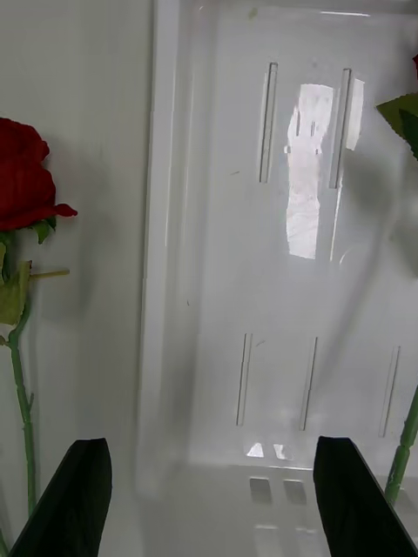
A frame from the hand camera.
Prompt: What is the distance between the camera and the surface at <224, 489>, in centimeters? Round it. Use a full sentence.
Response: The range from the camera to the surface at <224, 489> is 24 centimeters.

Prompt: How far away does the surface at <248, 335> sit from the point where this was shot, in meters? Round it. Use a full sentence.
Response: The surface at <248, 335> sits 0.24 meters from the camera.

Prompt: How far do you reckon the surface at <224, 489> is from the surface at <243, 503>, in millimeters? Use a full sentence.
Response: Going straight from the surface at <224, 489> to the surface at <243, 503> covers 16 millimeters.

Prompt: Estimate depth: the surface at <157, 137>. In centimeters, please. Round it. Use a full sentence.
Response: Measured from the camera, the surface at <157, 137> is 19 centimeters away.

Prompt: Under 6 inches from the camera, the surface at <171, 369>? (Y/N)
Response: N.

